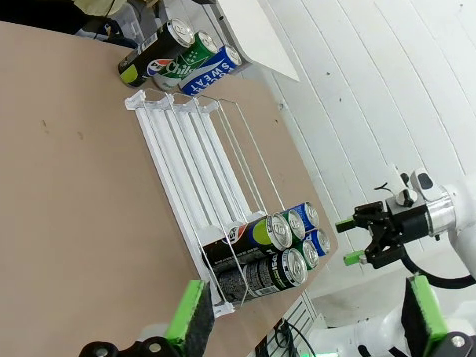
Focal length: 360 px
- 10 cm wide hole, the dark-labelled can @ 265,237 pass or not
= Yes.
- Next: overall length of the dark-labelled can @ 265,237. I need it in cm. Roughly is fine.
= 14
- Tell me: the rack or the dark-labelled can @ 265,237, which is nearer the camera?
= dark-labelled can
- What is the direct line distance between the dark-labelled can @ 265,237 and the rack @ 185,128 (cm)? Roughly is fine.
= 29
